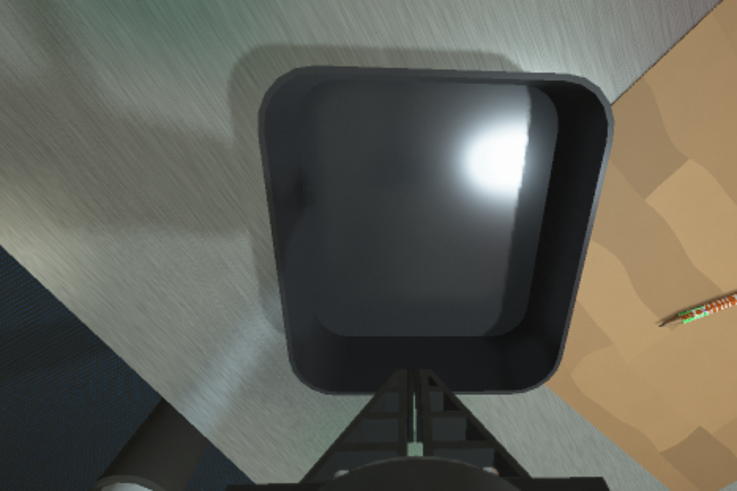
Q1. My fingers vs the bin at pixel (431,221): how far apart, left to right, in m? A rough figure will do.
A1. Right by 0.02 m.

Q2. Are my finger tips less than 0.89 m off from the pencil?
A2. Yes.

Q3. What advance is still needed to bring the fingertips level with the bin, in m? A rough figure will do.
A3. 0.19 m.

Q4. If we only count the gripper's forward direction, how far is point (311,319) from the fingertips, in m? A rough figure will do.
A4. 0.17 m.

